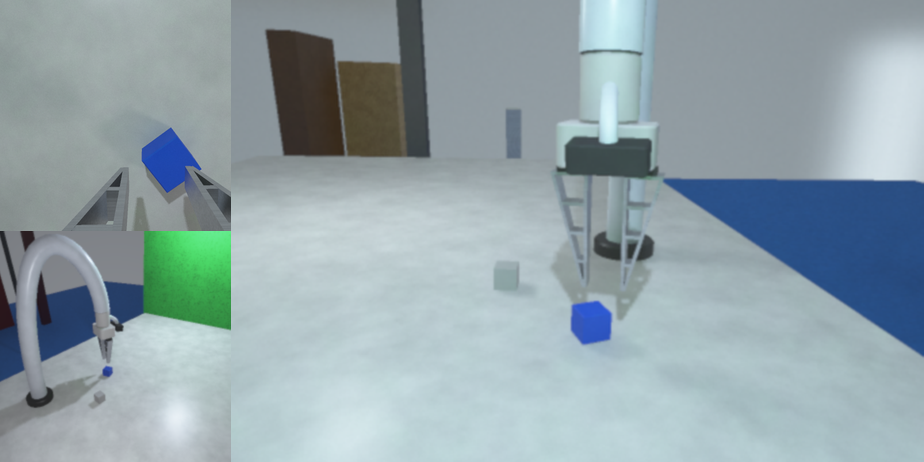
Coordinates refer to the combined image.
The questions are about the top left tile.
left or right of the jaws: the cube Right
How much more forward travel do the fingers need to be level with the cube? 26 millimeters
